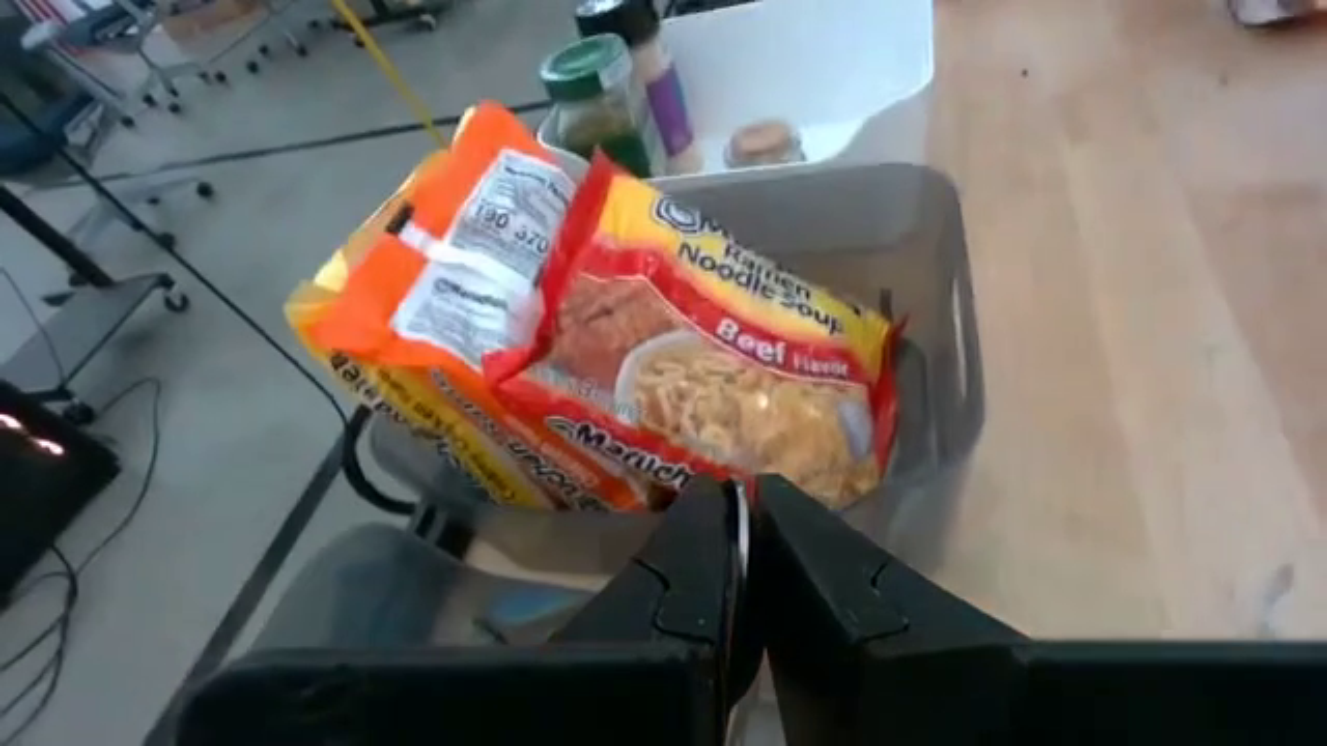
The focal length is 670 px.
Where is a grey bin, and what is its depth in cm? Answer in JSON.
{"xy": [859, 224], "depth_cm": 25.9}
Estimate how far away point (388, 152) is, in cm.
274.4
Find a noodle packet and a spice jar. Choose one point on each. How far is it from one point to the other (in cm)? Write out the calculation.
Noodle packet: at (697, 365), depth ≈ 22.1 cm
Spice jar: at (602, 110), depth ≈ 32.3 cm
Offset across the image ≈ 13.2 cm
Depth offset = 32.3 - 22.1 = 10.2 cm
Distance = sqrt(offset across the image^2 + depth offset^2) = sqrt(13.2^2 + 10.2^2) = 16.7 cm
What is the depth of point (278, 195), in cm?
276.3
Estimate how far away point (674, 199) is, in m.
0.277
